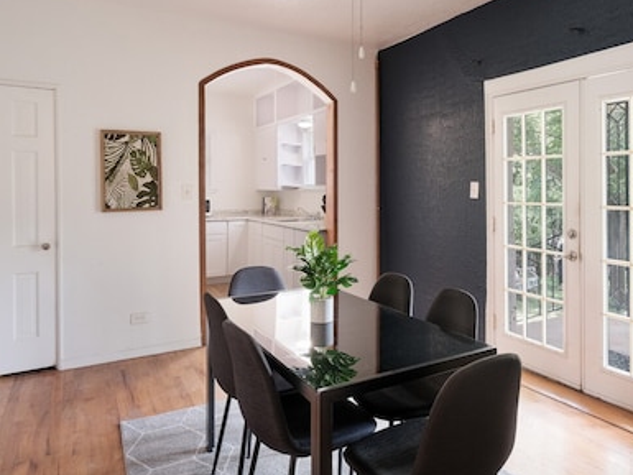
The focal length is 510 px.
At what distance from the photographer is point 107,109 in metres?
3.93

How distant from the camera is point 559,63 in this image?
10.1 ft

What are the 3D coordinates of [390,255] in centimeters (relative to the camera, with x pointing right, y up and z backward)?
(72, -17, -494)

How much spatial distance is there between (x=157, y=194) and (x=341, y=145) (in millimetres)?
1702

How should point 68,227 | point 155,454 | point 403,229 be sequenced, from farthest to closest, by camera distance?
point 403,229 → point 68,227 → point 155,454

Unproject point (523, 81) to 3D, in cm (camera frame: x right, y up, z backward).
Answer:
(142, 107, -335)

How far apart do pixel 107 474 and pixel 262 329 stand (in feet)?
3.42

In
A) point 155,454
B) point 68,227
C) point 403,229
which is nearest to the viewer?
point 155,454

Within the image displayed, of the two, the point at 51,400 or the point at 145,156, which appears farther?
the point at 145,156

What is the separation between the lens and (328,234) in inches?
196

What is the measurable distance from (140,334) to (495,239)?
9.19 ft

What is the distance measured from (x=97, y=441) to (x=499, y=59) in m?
3.45

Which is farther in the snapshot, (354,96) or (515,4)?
(354,96)

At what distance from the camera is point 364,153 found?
16.2 ft

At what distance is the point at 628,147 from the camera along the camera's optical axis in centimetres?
274

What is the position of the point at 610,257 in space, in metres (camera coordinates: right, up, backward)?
(1.75, -0.12, -2.91)

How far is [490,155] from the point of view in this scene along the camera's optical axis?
3.67m

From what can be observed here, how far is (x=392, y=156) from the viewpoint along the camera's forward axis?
15.8 ft

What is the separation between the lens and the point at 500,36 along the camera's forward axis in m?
3.53

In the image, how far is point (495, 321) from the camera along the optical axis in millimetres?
3766

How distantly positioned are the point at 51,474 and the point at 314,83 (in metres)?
3.45

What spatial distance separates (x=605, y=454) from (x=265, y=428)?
1.79m

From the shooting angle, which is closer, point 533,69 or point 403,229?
point 533,69
